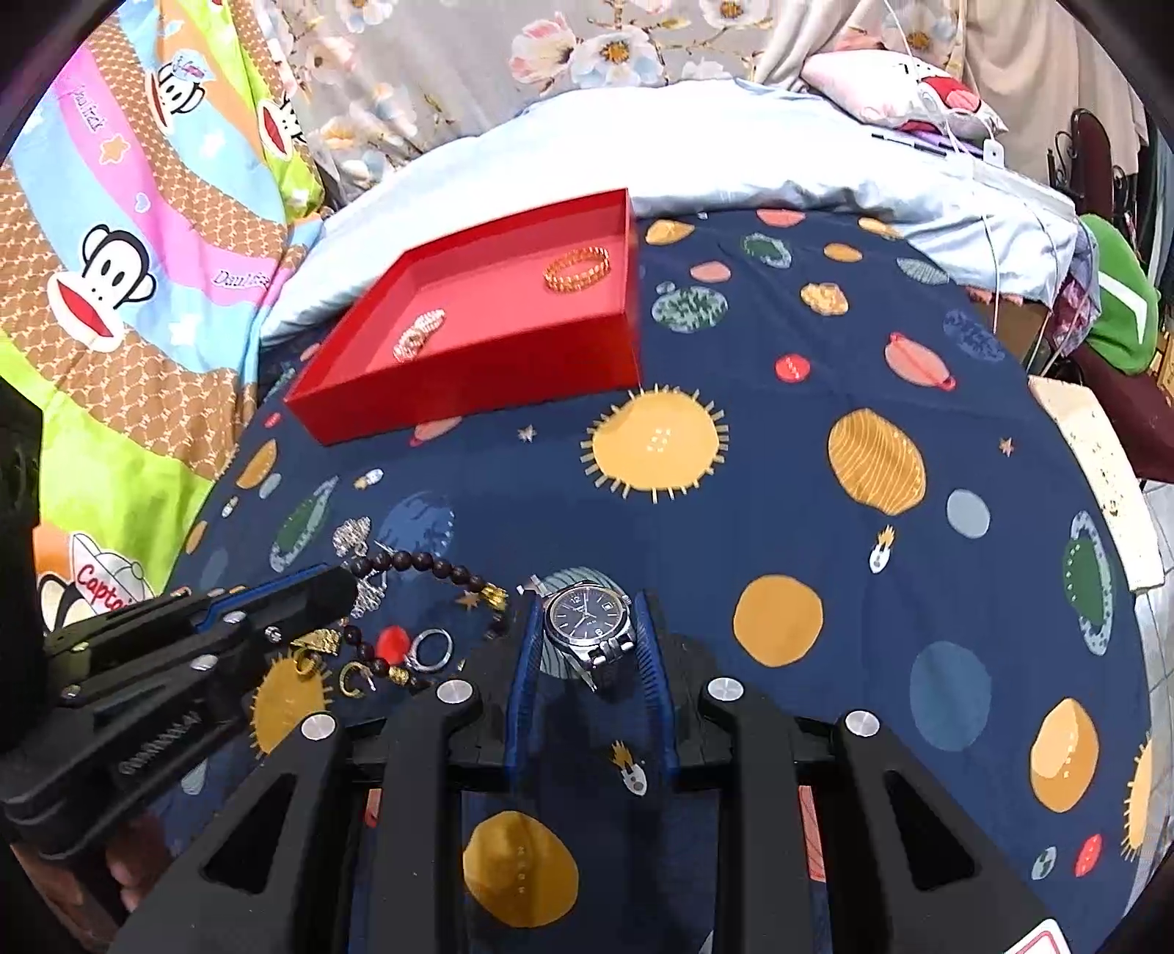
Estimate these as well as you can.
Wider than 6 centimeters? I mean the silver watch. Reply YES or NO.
NO
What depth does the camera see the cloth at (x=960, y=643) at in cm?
~12.2 centimeters
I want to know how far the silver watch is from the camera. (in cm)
~11.9 centimeters
